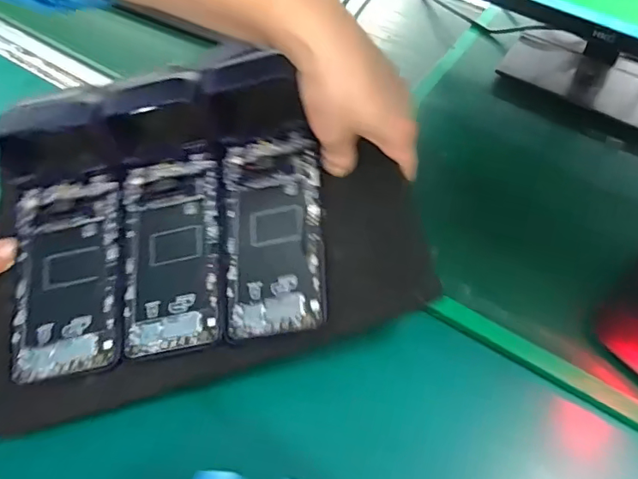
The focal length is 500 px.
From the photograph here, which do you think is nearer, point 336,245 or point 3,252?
point 336,245

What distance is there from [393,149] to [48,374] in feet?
0.974

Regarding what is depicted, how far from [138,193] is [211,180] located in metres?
0.061

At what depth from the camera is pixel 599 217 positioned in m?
0.450

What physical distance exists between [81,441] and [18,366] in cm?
7.4

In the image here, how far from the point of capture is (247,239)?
403mm

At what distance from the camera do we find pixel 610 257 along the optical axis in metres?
0.428

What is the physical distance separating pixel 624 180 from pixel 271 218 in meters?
0.367

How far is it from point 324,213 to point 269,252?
51 millimetres

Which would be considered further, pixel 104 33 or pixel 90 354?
pixel 104 33

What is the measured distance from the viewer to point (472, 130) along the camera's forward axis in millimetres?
519

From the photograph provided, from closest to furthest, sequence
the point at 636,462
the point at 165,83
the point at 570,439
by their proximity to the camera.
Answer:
1. the point at 165,83
2. the point at 636,462
3. the point at 570,439

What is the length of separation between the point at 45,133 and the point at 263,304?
0.245 meters

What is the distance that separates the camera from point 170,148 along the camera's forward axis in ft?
1.554

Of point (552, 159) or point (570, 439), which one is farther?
point (570, 439)

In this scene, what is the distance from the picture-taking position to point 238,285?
395mm

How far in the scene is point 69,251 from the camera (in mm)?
445

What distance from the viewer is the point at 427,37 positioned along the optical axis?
28.27 inches

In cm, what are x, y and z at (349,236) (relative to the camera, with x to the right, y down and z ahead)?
(2.6, -0.3, 38.4)

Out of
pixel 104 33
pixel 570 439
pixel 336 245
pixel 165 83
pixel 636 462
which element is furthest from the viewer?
pixel 104 33

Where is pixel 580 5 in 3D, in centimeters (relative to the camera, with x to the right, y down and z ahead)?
(28.9, -26.0, 49.5)

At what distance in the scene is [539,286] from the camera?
0.429m

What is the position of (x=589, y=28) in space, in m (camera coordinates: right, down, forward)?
(0.311, -0.244, 0.514)
